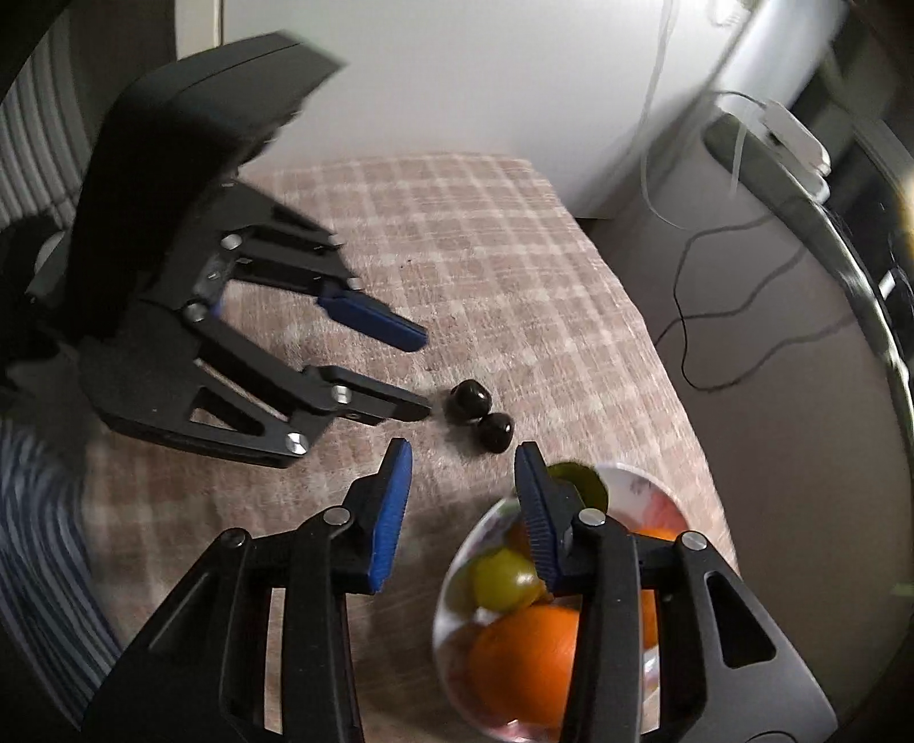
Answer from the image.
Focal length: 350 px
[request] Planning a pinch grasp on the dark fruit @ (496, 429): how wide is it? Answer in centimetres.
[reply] 2.1 centimetres
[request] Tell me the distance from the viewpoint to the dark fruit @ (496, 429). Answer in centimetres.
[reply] 19.6 centimetres, roughly.
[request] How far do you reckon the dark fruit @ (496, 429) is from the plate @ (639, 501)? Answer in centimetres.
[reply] Roughly 10.4 centimetres.
